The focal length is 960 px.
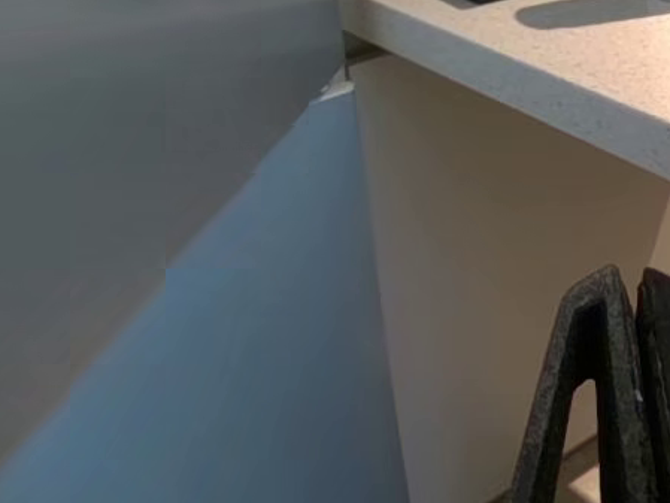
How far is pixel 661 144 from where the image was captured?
2.030 feet

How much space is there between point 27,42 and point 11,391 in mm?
265

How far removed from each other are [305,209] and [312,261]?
0.171 feet

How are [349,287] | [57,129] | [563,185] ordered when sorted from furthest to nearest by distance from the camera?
[563,185]
[349,287]
[57,129]

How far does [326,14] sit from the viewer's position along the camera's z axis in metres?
0.816

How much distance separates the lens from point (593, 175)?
3.922 feet

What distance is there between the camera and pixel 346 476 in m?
1.039

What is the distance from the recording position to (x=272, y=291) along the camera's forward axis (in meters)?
0.894

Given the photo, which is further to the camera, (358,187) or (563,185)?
(563,185)

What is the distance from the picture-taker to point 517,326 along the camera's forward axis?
123.6 cm

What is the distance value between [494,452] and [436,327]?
0.880 feet

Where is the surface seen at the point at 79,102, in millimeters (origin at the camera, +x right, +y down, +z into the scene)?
(-172, -103, 746)

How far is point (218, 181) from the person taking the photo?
825mm

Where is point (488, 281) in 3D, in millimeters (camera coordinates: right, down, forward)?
(187, 35, 1175)

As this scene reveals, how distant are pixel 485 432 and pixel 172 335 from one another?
1.901 feet

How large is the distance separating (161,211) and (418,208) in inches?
13.43

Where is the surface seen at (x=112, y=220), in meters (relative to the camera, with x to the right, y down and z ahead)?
(-0.162, -0.022, 0.794)

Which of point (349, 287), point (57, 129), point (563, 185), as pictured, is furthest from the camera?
point (563, 185)

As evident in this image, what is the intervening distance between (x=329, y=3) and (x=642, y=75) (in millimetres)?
267

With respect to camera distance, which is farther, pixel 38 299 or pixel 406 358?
pixel 406 358

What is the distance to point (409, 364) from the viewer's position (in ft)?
3.818

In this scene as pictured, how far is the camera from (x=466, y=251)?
113.8 cm

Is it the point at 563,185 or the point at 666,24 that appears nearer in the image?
the point at 666,24
